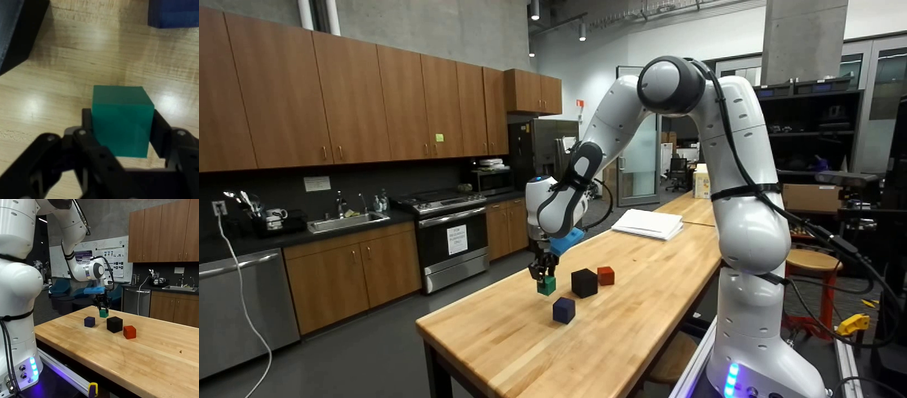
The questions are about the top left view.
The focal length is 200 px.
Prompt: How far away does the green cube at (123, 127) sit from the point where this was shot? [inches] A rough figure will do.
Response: ~6 in.

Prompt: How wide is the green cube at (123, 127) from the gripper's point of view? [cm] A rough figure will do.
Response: ~4 cm.

